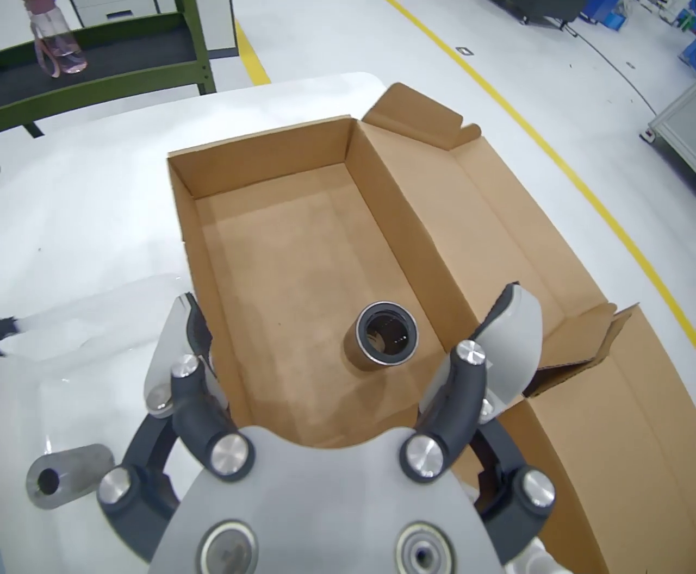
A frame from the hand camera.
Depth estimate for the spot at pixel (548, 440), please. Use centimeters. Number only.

18.6

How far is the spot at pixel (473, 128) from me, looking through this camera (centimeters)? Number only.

39.9

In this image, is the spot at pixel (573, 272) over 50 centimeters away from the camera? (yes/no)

No

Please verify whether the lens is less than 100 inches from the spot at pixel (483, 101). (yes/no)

Yes

